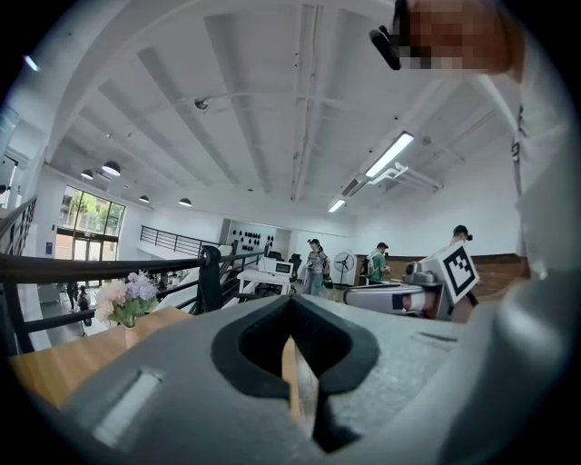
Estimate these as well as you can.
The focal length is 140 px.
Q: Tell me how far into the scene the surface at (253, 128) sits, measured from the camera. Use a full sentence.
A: The z-distance from the camera to the surface at (253, 128) is 2.65 metres.
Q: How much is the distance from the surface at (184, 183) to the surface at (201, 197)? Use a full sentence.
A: The Euclidean distance from the surface at (184, 183) to the surface at (201, 197) measures 1.26 metres.
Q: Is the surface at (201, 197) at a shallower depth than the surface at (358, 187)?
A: No.
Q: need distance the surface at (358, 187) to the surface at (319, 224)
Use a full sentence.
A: A string stretched from the surface at (358, 187) to the surface at (319, 224) would measure 3.11 metres.
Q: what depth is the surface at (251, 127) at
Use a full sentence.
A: In camera coordinates, the surface at (251, 127) has a depth of 2.64 metres.
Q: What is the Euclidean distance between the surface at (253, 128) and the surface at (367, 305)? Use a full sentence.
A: The Euclidean distance from the surface at (253, 128) to the surface at (367, 305) measures 3.61 metres.
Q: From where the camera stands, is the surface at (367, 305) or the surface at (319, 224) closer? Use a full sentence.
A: Depth-wise, of the surface at (367, 305) and the surface at (319, 224), the nearer is the surface at (367, 305).
